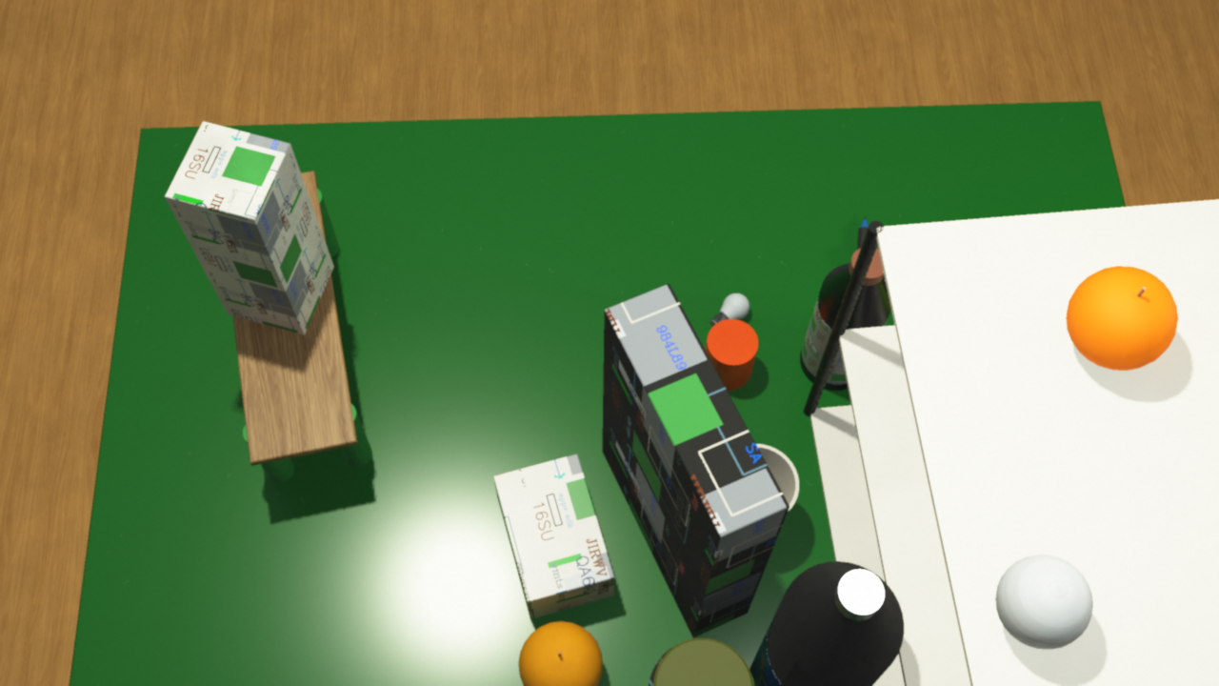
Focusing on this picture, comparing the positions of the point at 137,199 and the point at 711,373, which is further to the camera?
the point at 137,199

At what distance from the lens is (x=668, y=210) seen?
1.37 meters

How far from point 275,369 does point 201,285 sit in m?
0.20

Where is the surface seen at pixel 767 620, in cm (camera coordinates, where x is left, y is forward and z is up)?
(-13.8, 119.3, -24.3)

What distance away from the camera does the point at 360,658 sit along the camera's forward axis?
3.855ft

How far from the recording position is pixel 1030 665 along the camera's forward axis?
33.06 inches

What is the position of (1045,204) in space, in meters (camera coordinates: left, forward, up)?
(-0.442, 1.381, 0.140)

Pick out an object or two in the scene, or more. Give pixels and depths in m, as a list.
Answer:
- bottle [831, 630]: 0.913 m

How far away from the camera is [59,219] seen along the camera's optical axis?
2.07 m

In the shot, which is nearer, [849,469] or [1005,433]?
[1005,433]

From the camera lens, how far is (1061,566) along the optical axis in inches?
32.05

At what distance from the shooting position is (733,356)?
1240 millimetres

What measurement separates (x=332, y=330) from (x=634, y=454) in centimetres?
30.0

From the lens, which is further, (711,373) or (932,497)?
(711,373)

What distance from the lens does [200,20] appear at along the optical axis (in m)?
2.24

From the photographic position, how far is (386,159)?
4.581 feet

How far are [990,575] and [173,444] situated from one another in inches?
29.83

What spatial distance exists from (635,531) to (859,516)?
0.20 m
